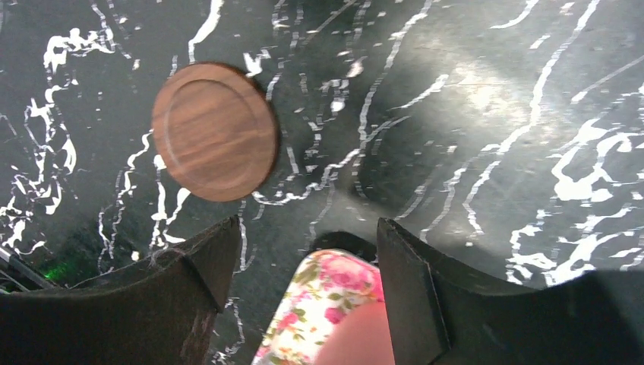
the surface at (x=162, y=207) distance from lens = 24.7 cm
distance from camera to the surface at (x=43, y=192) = 27.5 cm
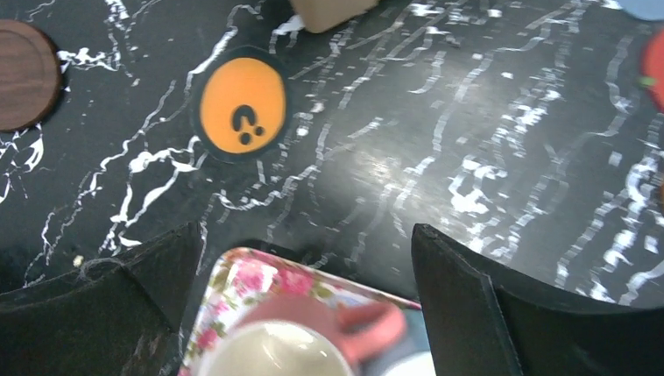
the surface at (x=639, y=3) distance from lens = 28.9 cm
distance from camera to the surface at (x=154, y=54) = 29.8 cm
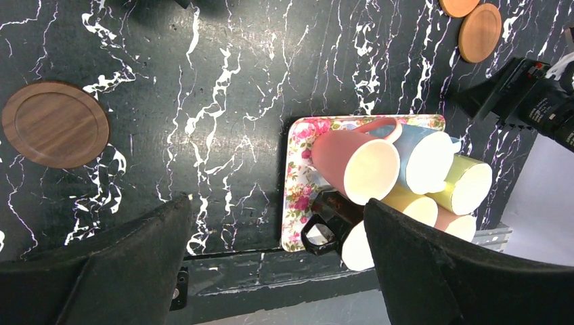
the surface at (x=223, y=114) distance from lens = 36.2 cm
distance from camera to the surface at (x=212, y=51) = 33.2 cm
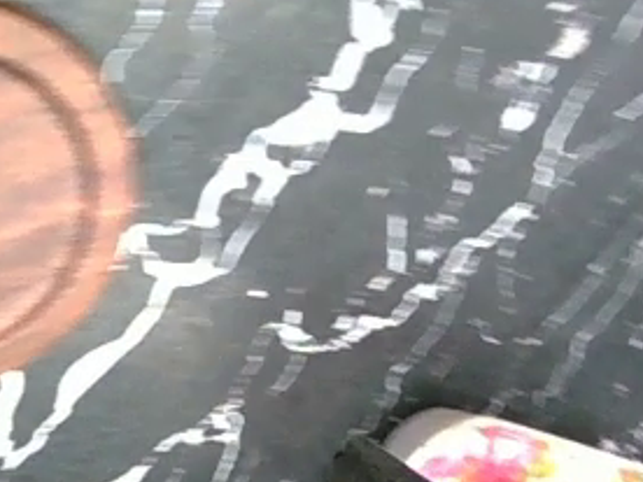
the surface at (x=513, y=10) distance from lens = 26.0 cm
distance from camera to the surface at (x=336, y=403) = 29.3 cm
